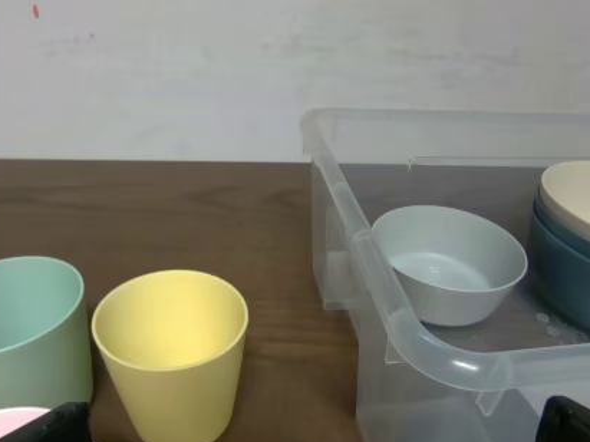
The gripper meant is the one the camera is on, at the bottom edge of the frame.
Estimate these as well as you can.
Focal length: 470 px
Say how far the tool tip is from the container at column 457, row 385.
That's about 0.077 m.
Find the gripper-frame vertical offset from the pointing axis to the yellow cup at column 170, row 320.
For the arm to point straight at the yellow cup at column 170, row 320, its up/down shift in the gripper frame is 0.081 m down.
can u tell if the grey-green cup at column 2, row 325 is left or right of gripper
left
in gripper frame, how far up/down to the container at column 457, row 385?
The up/down offset of the container at column 457, row 385 from the tool axis, in the gripper's own frame, is 0.032 m down.
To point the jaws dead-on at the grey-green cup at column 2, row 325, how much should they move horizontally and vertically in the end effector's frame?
It's 0.178 m left and 0.081 m down in the gripper's frame.
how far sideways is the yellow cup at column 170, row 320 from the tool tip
Maybe 0.079 m left.
